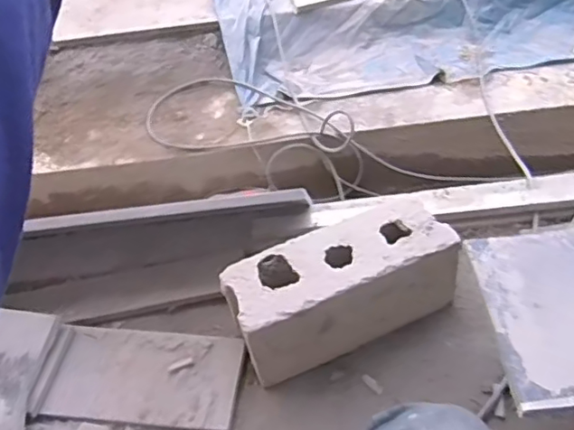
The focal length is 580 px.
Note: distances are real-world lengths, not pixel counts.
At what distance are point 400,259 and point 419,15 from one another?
3.519ft

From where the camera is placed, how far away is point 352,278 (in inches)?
36.20

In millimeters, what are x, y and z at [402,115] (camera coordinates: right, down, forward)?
(307, -265, 1525)

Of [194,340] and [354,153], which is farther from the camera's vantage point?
[354,153]

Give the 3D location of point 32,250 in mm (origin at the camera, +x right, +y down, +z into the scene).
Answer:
(-513, 72, 1206)

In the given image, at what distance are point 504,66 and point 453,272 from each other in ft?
2.785

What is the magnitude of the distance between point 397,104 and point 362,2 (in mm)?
430

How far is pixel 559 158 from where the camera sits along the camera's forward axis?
4.999 feet

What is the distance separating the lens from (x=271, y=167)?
1.501 meters

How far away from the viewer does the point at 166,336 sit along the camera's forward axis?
106.7 cm

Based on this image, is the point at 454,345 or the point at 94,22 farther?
the point at 94,22

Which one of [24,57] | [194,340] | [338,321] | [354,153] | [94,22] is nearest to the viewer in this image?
[24,57]

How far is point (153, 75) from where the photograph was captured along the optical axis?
174.4cm

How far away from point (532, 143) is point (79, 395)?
4.042 ft

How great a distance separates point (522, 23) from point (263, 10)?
2.556ft

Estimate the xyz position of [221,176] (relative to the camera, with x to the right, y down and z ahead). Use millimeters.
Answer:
(-175, -102, 1559)

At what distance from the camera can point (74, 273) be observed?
48.65 inches

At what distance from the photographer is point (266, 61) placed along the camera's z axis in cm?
171.9

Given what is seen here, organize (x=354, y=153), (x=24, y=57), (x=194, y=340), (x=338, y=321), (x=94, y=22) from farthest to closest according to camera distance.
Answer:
(x=94, y=22) > (x=354, y=153) > (x=194, y=340) > (x=338, y=321) > (x=24, y=57)

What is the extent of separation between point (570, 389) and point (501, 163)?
0.917 meters

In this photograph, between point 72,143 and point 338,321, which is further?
point 72,143

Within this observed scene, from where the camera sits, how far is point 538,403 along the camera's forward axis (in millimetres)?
655

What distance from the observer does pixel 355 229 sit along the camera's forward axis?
3.260 ft
